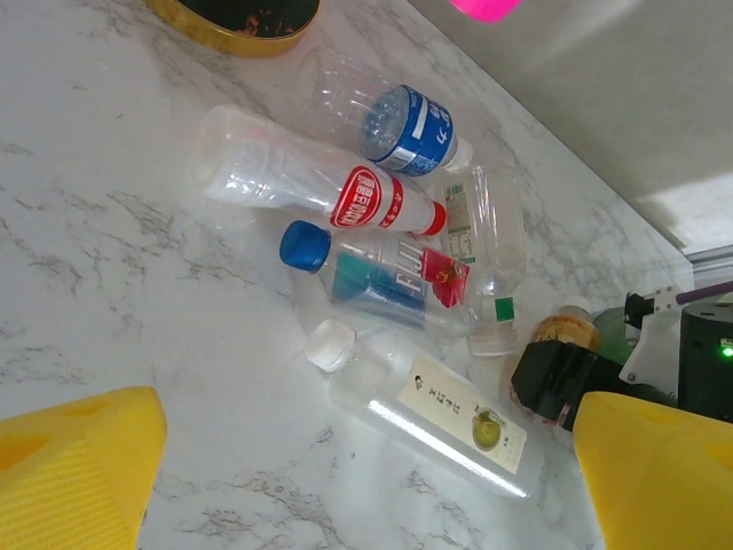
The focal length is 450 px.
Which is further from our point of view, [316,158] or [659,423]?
[316,158]

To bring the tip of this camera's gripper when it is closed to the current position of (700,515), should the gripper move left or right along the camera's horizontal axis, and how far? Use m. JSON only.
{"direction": "right", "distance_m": 0.045}

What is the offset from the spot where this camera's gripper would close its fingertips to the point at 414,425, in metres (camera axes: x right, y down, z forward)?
(0.031, 0.070, 0.198)

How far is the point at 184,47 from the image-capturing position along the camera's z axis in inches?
12.02

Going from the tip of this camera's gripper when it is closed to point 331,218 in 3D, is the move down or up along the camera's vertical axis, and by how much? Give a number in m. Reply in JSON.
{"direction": "up", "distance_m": 0.066}

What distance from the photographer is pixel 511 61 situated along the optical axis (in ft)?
1.733

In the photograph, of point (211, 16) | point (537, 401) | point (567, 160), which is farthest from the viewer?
point (567, 160)

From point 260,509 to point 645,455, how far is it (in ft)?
0.831

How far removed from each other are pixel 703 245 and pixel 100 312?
913mm

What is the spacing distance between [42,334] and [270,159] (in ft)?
0.491

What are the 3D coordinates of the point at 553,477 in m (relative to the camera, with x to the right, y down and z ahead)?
(0.186, 0.201, 0.437)

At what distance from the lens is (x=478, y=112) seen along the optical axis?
0.491 m

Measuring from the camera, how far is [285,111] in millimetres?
343

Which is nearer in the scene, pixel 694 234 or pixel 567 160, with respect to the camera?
pixel 567 160

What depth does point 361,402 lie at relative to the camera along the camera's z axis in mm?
293

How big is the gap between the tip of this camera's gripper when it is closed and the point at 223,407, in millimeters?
203

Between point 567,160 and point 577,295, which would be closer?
point 577,295

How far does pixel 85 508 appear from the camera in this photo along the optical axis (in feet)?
0.234

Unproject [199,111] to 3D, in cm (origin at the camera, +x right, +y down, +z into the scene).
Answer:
(-11.2, -10.9, 30.2)

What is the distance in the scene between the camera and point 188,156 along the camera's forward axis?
0.291 metres

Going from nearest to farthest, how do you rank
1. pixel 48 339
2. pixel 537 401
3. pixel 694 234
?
pixel 48 339 → pixel 537 401 → pixel 694 234

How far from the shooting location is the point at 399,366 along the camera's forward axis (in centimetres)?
28.2

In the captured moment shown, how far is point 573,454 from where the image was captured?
1.519ft

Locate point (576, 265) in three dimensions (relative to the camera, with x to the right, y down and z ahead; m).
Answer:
(0.258, -0.010, 0.545)

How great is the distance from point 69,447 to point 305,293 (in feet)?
0.829

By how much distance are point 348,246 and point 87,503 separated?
0.802ft

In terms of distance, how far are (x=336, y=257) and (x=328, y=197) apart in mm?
40
